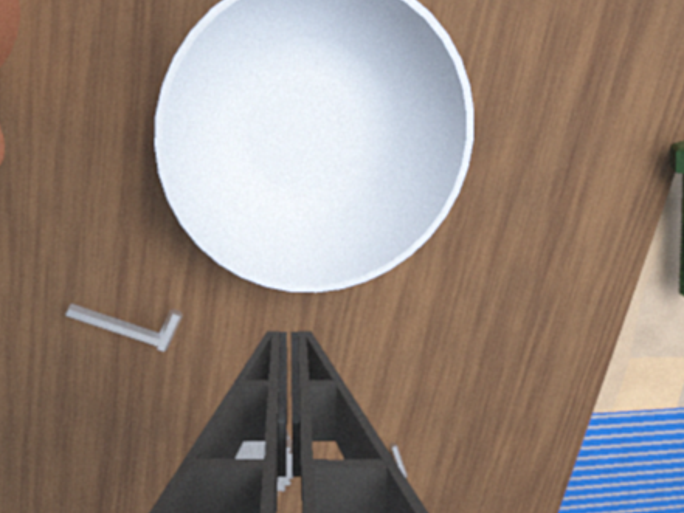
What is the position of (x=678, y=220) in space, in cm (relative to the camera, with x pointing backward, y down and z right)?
(-35.3, -2.3, 19.9)

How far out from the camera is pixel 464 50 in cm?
28.1

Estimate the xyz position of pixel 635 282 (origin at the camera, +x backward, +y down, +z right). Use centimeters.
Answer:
(-35.9, 1.4, 17.6)

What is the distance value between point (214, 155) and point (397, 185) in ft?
0.306

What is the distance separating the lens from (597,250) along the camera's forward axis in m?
0.344

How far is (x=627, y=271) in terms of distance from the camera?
35.5 centimetres

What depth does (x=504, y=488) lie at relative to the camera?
0.392 m

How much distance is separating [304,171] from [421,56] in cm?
7.8

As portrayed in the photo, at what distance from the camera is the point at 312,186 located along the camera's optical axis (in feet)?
0.921

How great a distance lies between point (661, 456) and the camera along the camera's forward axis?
1.776m

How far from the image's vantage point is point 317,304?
0.310 m

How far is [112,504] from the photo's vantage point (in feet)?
1.053

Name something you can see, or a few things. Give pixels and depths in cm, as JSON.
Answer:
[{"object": "hex key", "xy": [131, 329], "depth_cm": 28.0}, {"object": "bowl", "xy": [314, 129], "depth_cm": 27.1}]
